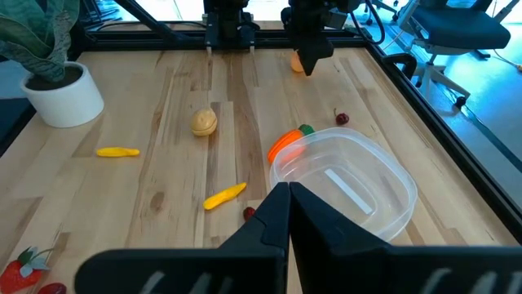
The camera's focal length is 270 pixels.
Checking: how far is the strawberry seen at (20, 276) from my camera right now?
0.274 m
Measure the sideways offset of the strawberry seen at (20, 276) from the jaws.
0.265 m left
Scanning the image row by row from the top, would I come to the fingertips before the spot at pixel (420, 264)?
yes
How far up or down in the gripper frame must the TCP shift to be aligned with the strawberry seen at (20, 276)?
0.164 m down
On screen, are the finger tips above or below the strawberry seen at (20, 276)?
above
